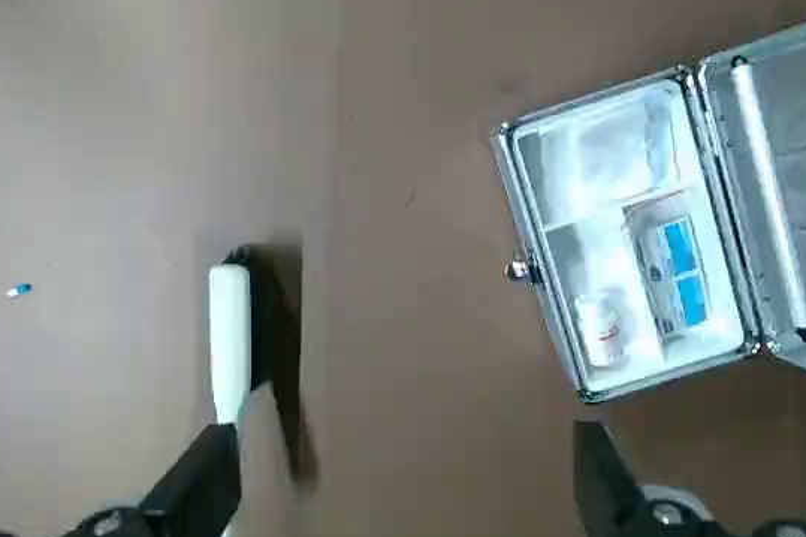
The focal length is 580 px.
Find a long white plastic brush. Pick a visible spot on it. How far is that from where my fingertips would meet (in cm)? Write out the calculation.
Where the fingertips would meet: at (411, 428), depth ~ 15.6 cm
Long white plastic brush: at (229, 283), depth ~ 53.9 cm
Forward = object depth - fingertip depth = 53.9 - 15.6 = 38.3 cm
Right of the fingertips ~ -19.1 cm
Down from the fingertips ~ 0.0 cm
Distance = sqrt(forward**2 + right**2 + down**2) = sqrt(38.3**2 + (-19.1)**2 + 0.0**2) = 42.8 cm
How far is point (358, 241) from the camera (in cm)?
59.1
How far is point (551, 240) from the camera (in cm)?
49.2
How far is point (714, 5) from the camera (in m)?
0.560
